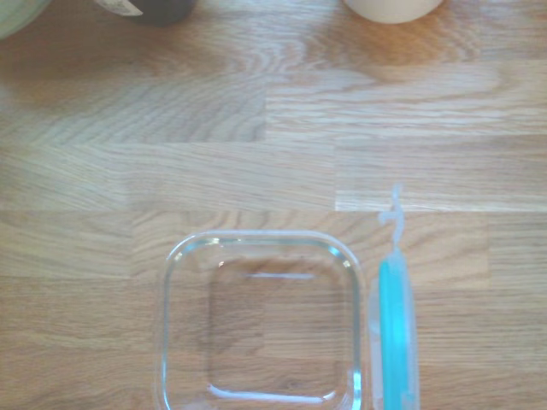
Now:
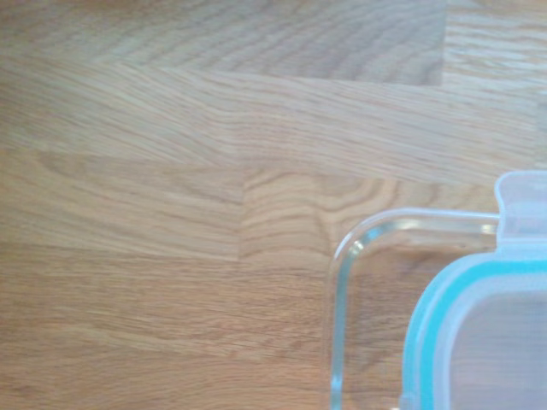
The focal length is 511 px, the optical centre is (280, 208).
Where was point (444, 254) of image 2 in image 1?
[273, 263]
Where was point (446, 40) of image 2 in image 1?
[267, 108]
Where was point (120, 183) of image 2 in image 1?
[49, 228]
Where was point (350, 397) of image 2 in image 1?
[208, 374]
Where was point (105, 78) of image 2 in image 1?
[38, 156]
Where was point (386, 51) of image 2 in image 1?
[226, 119]
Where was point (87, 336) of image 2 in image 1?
[31, 338]
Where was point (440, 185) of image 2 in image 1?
[269, 212]
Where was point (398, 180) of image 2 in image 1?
[239, 211]
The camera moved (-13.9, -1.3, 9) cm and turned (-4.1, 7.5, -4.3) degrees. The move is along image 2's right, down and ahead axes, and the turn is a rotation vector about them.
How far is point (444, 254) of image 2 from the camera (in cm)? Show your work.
In image 1: (273, 263)
Lens distortion: small
Without the rotation = (273, 263) rotated by (4.1, -7.5, 4.3) degrees = (203, 223)
Parallax in x = 203 - 444 = -241 px
Pixels from centre = 203 - 280 = -77 px
Depth = (focal length * move right - pixels from centre * move ahead) / parallax = (511 * (-13.9) - (-77) * 9) / (-241) = (-7102.9 - (-693)) / (-241) = -6409.9 / (-241) = 26.6 cm
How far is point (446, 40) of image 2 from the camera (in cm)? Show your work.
In image 1: (267, 108)
Lens distortion: small
Without the rotation = (267, 108) rotated by (4.1, -7.5, 4.3) degrees = (208, 65)
Parallax in x = 208 - 446 = -238 px
Pixels from centre = 208 - 280 = -72 px
Depth = (focal length * move right - pixels from centre * move ahead) / parallax = (511 * (-13.9) - (-72) * 9) / (-238) = (-7102.9 - (-648)) / (-238) = -6454.9 / (-238) = 27.1 cm
